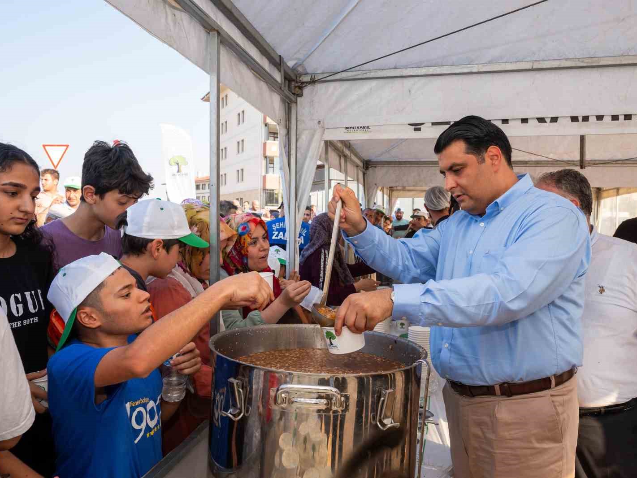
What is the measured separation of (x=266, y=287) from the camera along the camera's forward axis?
1.30 m

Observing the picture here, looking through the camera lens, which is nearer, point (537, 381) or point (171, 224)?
point (537, 381)

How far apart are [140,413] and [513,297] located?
1.19m

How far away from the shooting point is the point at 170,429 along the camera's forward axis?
1840 millimetres

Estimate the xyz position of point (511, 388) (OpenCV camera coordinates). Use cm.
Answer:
(67, 52, 157)

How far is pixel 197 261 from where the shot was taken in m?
2.45

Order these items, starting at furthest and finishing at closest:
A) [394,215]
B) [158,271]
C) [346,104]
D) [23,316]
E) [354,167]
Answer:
[394,215], [354,167], [346,104], [158,271], [23,316]

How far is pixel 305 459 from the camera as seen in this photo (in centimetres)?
103

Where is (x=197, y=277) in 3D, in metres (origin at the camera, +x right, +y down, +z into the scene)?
(-0.66, 0.21, 2.51)

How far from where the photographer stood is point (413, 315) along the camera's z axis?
1.33m

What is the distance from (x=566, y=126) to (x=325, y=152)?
338 cm

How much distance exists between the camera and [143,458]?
4.74 feet

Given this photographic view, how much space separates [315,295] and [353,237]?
22.3 inches

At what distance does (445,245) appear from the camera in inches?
77.5

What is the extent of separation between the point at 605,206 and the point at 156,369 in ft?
55.2

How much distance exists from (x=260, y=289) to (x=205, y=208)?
1.54m

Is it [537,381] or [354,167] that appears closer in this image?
[537,381]

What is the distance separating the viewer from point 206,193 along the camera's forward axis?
38.9 metres

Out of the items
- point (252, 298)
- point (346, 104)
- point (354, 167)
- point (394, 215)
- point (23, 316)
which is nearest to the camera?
point (252, 298)

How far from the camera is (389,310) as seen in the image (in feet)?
4.34

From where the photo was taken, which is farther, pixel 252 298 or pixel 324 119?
pixel 324 119

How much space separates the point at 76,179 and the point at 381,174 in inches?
231

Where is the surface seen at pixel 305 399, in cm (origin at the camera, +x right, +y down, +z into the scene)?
(-3, 36, 103)
